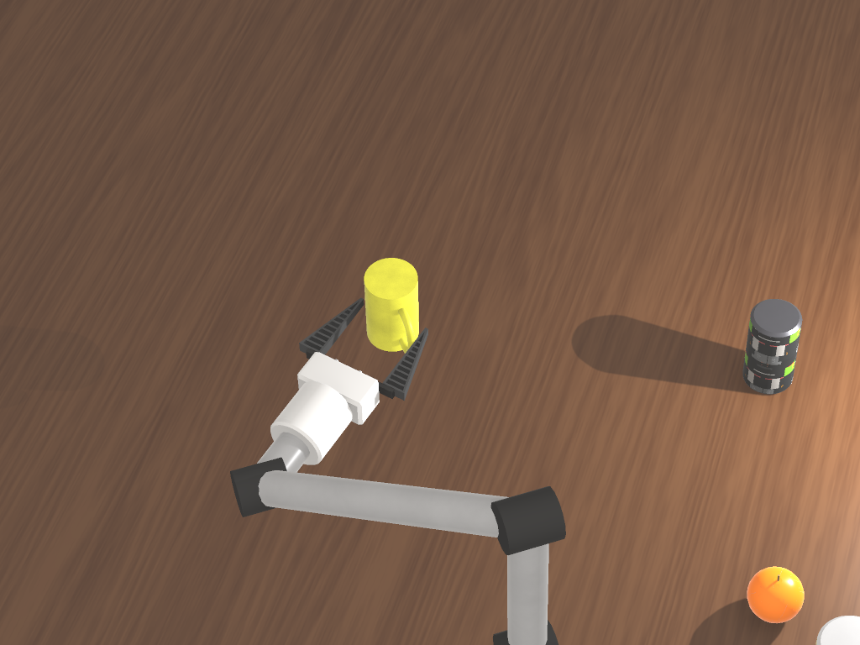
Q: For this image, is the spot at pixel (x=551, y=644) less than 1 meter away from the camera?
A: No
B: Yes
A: A
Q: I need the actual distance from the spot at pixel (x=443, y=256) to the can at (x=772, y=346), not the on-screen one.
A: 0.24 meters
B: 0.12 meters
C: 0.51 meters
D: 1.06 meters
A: C
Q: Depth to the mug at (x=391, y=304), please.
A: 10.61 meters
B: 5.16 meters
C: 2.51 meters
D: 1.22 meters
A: C
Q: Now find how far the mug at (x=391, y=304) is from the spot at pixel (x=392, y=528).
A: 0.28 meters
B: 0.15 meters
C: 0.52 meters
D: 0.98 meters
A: A
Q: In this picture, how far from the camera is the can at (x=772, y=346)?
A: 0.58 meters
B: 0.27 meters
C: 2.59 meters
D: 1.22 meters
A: C
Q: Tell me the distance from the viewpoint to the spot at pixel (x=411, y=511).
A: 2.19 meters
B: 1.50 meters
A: A
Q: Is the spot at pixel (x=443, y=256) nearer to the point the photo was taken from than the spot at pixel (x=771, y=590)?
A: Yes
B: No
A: B
